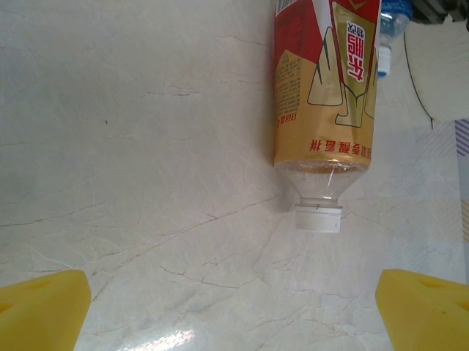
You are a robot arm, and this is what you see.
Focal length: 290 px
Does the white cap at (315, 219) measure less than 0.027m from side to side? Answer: yes
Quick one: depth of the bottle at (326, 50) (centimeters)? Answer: ~17.8cm
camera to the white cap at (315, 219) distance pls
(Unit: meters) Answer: ~0.184m
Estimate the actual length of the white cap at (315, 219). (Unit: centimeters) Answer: ~2.8cm
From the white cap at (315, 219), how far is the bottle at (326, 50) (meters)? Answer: ~0.106m
